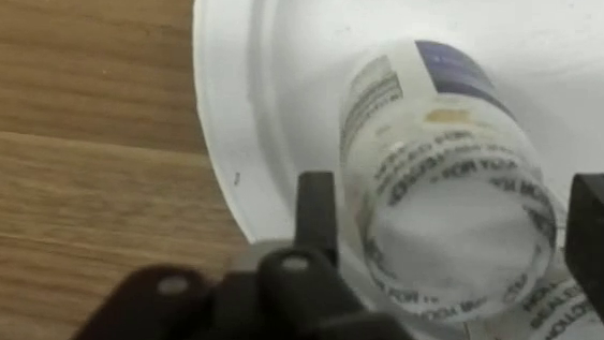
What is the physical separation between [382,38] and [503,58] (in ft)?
0.120

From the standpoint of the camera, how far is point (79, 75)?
0.243 m

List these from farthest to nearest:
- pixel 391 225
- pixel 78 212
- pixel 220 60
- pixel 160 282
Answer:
pixel 78 212, pixel 220 60, pixel 391 225, pixel 160 282

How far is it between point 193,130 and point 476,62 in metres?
0.090

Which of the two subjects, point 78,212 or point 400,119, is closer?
point 400,119

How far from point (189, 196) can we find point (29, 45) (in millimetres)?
68

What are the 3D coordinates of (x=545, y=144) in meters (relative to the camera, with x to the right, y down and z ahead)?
(0.075, -0.008, 0.241)

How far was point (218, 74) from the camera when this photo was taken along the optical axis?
0.219 metres

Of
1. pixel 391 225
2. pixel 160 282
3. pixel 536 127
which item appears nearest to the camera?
pixel 160 282

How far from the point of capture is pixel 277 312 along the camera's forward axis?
11.6 centimetres

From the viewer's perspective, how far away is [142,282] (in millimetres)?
118

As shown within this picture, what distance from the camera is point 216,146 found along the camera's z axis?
0.739ft

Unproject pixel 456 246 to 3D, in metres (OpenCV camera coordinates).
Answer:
(0.031, 0.015, 0.161)

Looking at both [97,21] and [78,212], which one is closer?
[97,21]

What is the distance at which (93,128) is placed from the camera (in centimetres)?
24.9

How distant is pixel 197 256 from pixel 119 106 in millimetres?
57

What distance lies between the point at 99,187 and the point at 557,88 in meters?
0.147

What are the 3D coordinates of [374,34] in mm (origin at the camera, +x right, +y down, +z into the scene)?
(22, -40, 231)

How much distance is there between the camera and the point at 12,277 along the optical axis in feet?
0.895

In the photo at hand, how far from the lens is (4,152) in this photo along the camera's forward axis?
25.5cm

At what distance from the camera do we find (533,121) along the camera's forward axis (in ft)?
0.783

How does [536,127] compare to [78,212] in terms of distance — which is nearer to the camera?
[536,127]

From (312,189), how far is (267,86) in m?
0.076
